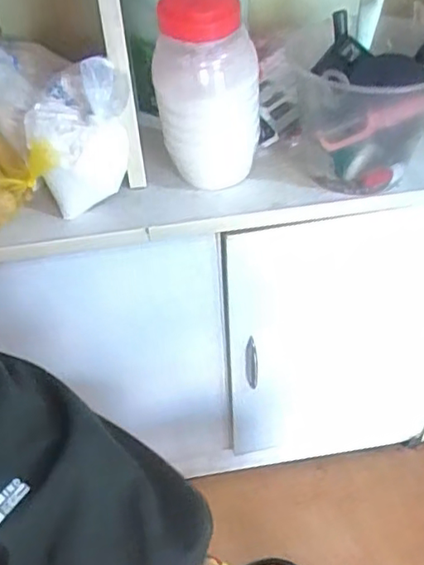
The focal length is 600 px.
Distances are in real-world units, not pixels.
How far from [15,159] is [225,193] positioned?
235 mm

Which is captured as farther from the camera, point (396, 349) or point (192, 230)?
point (396, 349)

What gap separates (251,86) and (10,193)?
0.27m

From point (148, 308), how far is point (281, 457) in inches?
19.33

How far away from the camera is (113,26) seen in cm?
58.0

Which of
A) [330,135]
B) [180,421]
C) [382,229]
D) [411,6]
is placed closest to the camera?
[330,135]

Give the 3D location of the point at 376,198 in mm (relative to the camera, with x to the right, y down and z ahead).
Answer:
(186, -92, 691)

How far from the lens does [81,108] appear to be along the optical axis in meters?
0.64

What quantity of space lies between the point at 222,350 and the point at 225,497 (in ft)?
1.30

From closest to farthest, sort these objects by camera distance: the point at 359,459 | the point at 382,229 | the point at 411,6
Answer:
the point at 382,229
the point at 411,6
the point at 359,459

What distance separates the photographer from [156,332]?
2.629ft

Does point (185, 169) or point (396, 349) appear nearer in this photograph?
point (185, 169)

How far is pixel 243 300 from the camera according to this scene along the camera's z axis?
2.534 ft

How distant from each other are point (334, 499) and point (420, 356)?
1.130ft

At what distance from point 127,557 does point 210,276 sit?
46.6 centimetres

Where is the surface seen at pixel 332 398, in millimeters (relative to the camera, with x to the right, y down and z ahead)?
(192, 185, 935)

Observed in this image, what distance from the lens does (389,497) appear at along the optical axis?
1066mm

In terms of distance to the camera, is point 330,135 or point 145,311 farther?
point 145,311

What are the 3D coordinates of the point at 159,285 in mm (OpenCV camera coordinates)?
(-63, 6, 725)

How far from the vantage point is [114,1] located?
54.3cm

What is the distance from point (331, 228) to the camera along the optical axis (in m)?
0.71

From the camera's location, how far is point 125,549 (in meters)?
0.29

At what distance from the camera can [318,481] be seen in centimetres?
109.6
